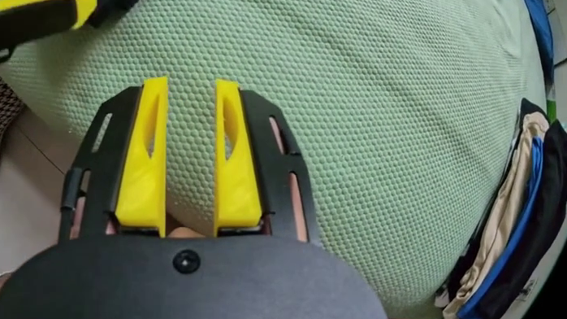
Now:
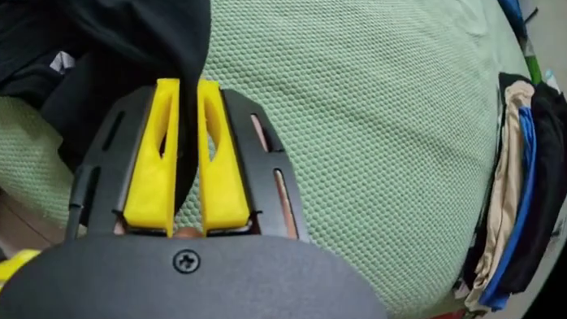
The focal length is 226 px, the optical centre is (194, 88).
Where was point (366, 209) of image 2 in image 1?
[386, 179]
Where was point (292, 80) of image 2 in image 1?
[340, 36]
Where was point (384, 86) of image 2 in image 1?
[422, 67]
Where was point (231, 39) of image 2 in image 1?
out of view
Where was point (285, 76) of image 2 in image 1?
[334, 31]
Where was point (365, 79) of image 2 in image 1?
[406, 54]
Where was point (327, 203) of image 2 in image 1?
[354, 162]
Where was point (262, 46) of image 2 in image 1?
out of view
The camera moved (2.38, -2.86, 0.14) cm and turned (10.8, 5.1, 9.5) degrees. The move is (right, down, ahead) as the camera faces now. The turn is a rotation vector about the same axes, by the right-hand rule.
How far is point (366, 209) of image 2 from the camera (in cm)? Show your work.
In image 1: (386, 179)
Lens distortion: too large to triangulate
Estimated depth ≈ 16.6 cm
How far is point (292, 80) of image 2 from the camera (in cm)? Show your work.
In image 1: (340, 36)
Lens distortion: too large to triangulate
Estimated depth ≈ 22.6 cm
